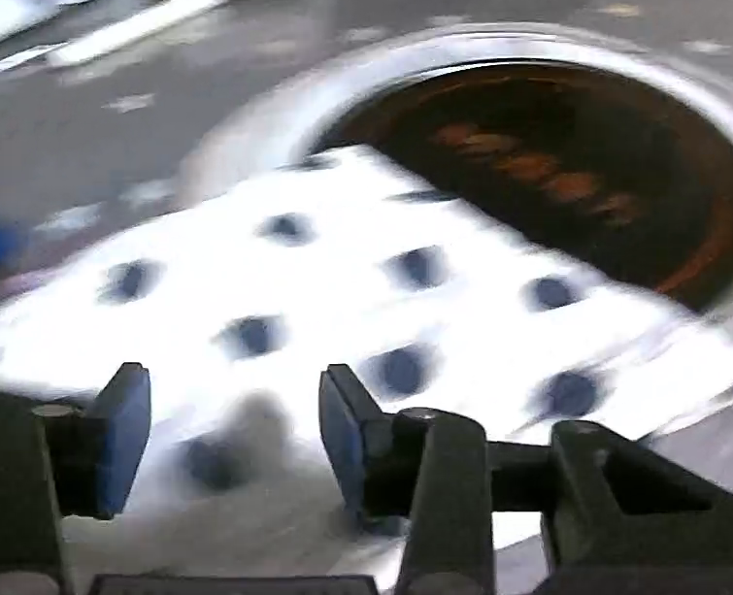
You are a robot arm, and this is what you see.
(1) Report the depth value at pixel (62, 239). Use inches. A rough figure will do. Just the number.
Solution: 12
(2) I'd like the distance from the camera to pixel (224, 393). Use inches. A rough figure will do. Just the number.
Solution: 9
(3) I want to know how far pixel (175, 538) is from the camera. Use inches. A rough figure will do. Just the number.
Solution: 8
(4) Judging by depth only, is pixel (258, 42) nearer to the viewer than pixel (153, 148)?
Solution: No.
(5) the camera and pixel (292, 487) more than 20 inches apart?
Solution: No.
